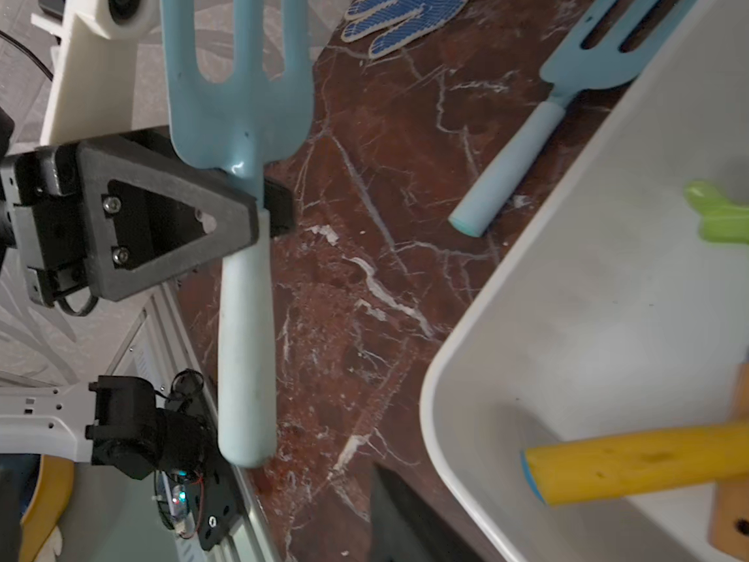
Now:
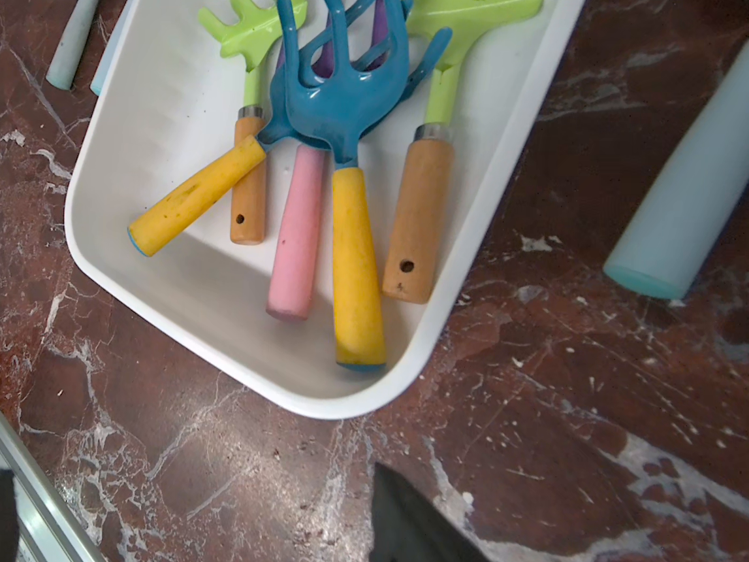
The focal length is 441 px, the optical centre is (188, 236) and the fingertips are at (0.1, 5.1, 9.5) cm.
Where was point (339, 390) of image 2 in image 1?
out of view
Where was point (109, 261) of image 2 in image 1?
[471, 468]
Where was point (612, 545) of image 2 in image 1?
out of view
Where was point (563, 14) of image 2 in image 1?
out of view
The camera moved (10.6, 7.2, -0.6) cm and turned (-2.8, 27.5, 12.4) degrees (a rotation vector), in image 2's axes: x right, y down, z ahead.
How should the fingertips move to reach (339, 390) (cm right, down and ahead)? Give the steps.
In image 1: out of view, so can't triangulate
Estimated depth ≈ 20.4 cm
Right of the camera ≈ 7.0 cm
Down from the camera ≈ 6.6 cm
From the fingertips = (right, down, depth) − fingertips = (7.0, 6.6, 20.4) − (0.1, 5.1, 9.5) = (6.9, 1.5, 10.9) cm
Between the fingers? no
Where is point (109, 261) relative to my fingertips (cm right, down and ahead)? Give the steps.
In image 1: (471, 468)
Lens distortion: small
Corrected for the turn = (471, 468) rotated by (2.8, -27.5, -12.4) degrees = (258, 372)
Disparity in x = 258 − 109 = 149 px
Pixels from centre = 258 − 188 = 70 px
Depth = (focal length × move right − pixels from centre × move ahead) / disparity = (441 × 10.6 − 70 × (-0.6)) / 149 = (4674.6 − (-42)) / 149 = 4716.6 / 149 = 31.7 cm
Right of the camera = (x − centre x) × depth / focal length = (109 − 188) × 31.7 / 441 = -5.7 cm
Down from the camera = (y − centre y) × depth / focal length = (261 − 236) × 31.7 / 441 = 1.8 cm
From the fingertips = (right, down, depth) − fingertips = (-5.7, 1.8, 31.7) − (0.1, 5.1, 9.5) = (-5.8, -3.3, 22.2) cm
Between the fingers? no
